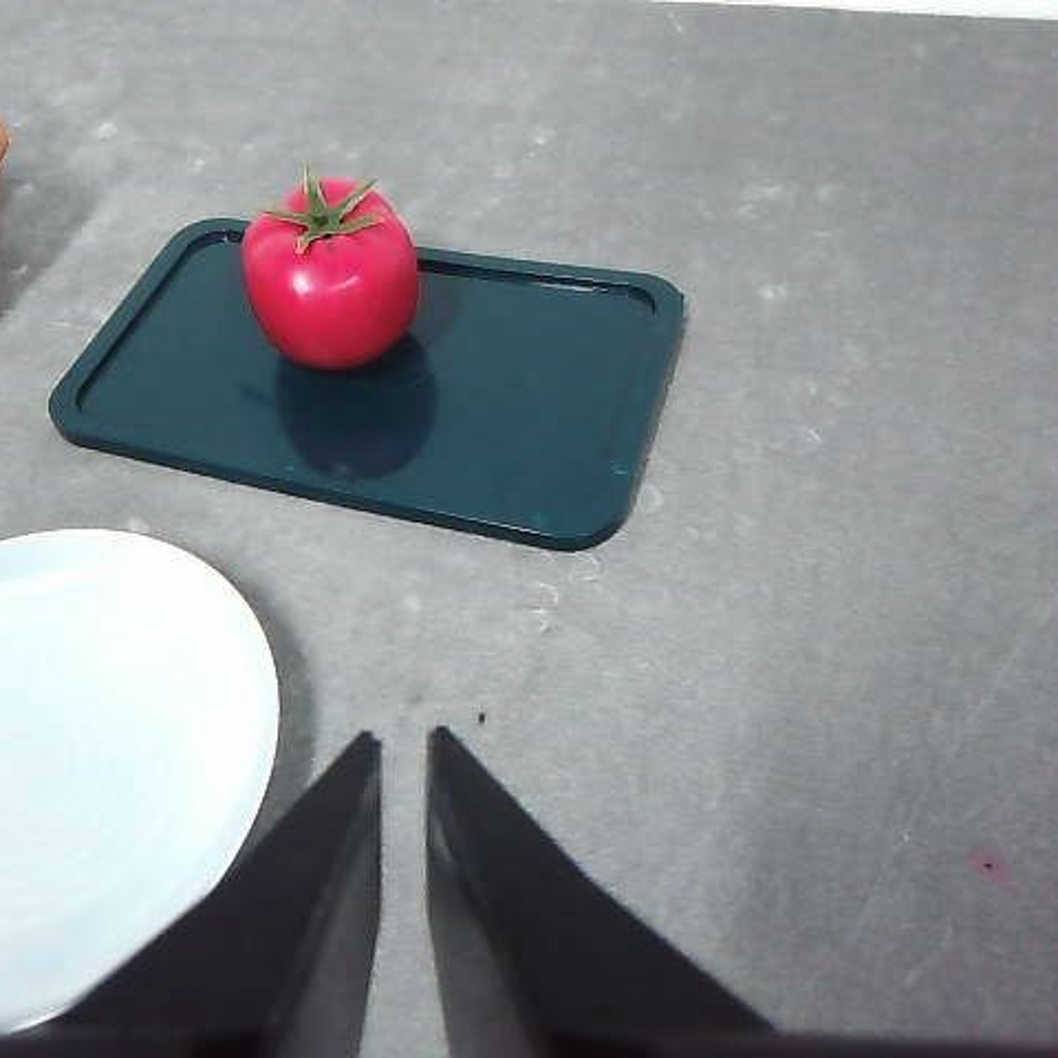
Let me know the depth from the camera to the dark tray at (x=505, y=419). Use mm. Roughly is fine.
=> 425
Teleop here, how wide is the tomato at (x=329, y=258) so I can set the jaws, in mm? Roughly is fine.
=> 73
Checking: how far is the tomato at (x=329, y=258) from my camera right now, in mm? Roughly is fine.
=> 412
